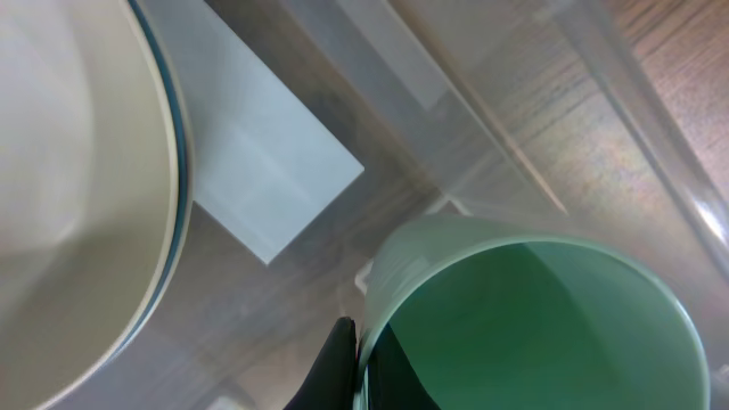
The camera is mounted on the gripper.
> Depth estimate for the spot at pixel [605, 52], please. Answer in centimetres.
19.7 cm
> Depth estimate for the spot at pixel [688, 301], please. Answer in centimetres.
23.8 cm
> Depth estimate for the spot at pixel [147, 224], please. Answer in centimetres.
13.5 cm
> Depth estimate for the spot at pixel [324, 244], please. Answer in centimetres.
19.8 cm
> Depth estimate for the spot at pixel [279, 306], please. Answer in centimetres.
20.1 cm
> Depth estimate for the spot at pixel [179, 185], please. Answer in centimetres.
11.6 cm
